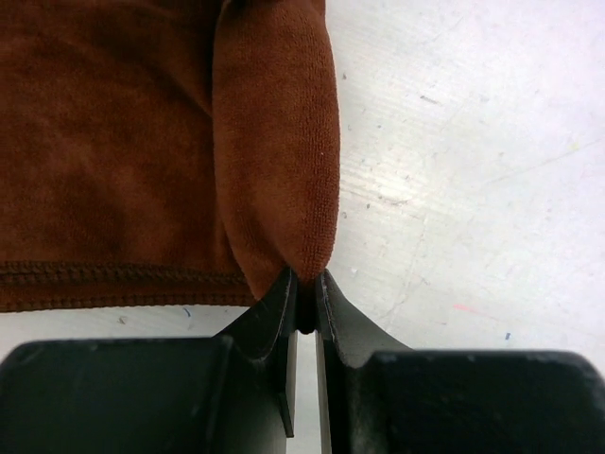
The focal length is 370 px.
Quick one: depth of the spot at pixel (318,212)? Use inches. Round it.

5 in

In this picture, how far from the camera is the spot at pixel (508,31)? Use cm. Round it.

21 cm

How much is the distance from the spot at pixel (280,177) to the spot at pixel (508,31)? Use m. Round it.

0.17 m

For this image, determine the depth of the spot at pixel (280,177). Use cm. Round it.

14 cm

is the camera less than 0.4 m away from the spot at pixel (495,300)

yes

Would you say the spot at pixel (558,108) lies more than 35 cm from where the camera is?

no

